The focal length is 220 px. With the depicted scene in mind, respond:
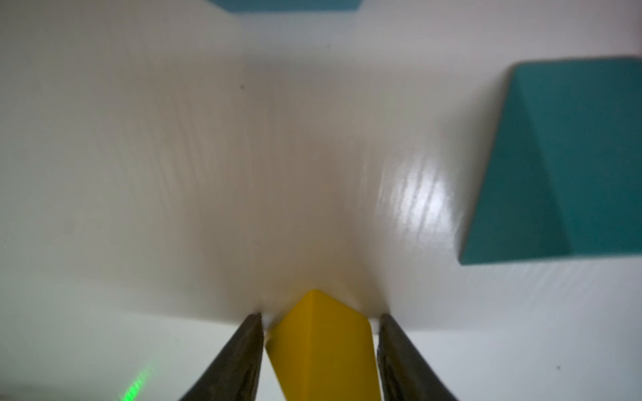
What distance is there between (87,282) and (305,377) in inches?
3.77

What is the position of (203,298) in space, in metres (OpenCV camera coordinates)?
(-0.049, 0.038, 0.093)

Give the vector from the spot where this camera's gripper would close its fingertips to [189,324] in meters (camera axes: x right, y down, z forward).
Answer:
(-0.059, 0.002, 0.006)

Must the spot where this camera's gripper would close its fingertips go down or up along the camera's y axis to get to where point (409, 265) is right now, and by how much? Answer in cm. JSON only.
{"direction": "up", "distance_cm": 2.8}

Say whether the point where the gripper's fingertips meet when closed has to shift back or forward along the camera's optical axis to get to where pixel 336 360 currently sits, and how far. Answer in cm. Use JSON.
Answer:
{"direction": "back", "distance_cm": 2.4}

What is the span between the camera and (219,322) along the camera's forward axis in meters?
0.10

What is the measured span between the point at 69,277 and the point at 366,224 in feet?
0.39

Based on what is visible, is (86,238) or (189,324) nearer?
(86,238)

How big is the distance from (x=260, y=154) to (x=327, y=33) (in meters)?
0.03

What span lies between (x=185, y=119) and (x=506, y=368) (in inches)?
6.58

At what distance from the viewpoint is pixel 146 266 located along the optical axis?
8.6cm

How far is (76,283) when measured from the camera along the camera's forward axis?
92 mm

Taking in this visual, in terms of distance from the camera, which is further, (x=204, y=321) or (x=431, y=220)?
(x=204, y=321)

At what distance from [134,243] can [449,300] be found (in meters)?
0.12

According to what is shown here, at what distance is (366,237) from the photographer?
76 millimetres

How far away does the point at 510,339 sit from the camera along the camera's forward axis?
0.324 feet

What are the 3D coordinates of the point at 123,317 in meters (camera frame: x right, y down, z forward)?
(-0.088, 0.049, 0.100)

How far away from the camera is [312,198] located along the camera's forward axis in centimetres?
7.0

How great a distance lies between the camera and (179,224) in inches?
3.03

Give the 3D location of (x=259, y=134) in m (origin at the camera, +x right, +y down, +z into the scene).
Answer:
(-0.017, -0.017, 0.062)

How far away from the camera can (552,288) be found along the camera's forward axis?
85 mm

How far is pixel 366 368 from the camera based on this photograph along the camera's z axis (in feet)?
0.25

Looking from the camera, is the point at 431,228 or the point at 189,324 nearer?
the point at 431,228

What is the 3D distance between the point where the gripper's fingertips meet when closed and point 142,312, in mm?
79

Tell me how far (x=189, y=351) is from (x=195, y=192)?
3.37 inches
